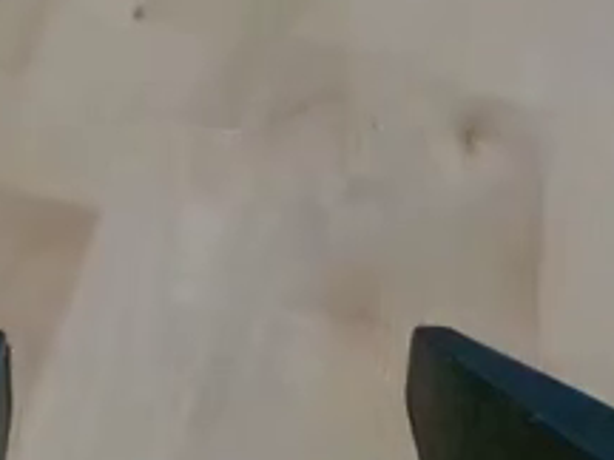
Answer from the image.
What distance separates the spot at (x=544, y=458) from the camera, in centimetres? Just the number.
8

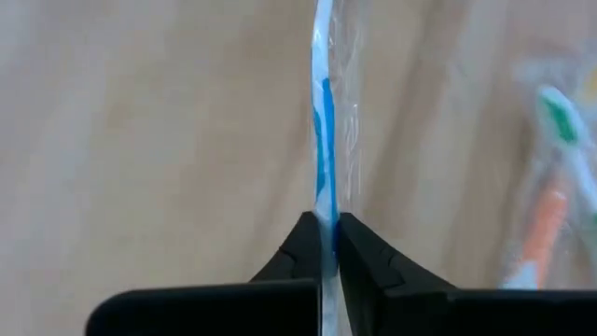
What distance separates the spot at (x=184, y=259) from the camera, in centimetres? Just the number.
15

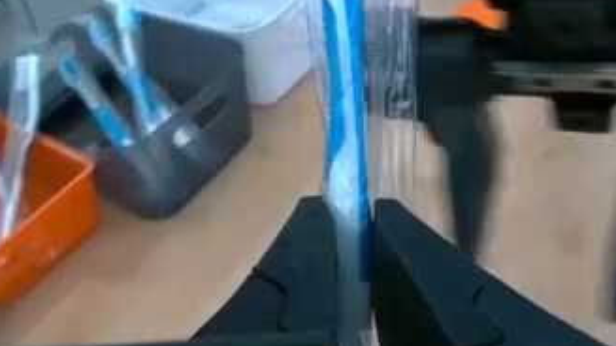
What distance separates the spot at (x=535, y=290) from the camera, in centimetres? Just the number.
37

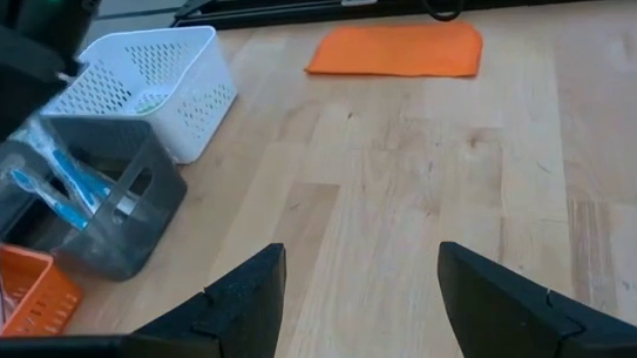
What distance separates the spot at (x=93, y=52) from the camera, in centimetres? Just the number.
49

